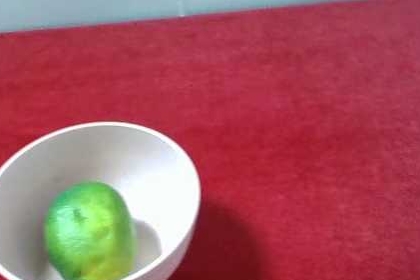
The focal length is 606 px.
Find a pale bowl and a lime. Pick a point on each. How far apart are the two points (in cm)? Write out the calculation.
Pale bowl: at (165, 162), depth ≈ 44.3 cm
Lime: at (90, 233), depth ≈ 40.5 cm
Gap across the image ≈ 7.2 cm
Depth gap = 44.3 − 40.5 = 3.8 cm
Distance = √(gap across the image² + depth gap²) = √(7.2² + 3.8²) = 8.1 cm
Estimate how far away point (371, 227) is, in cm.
45.1
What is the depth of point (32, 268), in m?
0.44
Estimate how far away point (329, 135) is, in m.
0.52
